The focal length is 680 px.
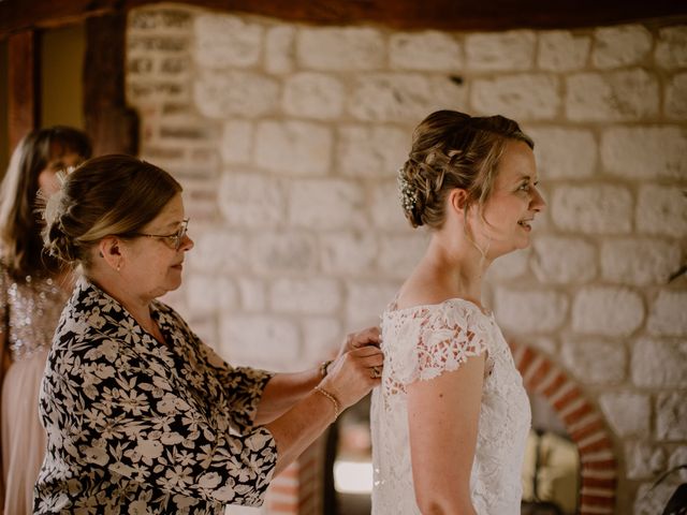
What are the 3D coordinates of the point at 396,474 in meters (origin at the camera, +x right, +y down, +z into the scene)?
(0.12, 0.51, 1.58)

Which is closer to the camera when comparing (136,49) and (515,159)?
(515,159)

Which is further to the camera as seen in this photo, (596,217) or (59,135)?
(596,217)

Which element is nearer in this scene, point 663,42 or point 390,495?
point 390,495

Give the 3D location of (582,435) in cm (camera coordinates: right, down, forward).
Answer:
(104, 77, 294)

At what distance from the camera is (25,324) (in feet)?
7.43

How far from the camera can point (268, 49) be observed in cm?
309

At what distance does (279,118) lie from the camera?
3104mm

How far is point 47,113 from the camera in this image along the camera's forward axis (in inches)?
140

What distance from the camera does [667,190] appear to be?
2842 millimetres

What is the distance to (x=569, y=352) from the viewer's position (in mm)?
2947

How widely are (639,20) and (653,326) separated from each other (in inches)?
50.6

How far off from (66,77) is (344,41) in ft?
5.03

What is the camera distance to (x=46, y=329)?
2.27m

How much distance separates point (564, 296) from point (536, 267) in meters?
0.17

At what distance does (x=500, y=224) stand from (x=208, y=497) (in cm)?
88

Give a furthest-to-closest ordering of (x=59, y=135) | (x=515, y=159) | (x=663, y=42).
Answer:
1. (x=663, y=42)
2. (x=59, y=135)
3. (x=515, y=159)

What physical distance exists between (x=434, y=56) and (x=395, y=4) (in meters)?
0.28

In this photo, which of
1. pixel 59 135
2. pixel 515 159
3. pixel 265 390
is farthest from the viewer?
pixel 59 135

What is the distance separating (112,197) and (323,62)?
177cm

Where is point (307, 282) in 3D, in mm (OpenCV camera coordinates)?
(-166, 116, 3125)

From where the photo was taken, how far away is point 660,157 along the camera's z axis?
2.84 m

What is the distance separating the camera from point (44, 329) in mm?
2266
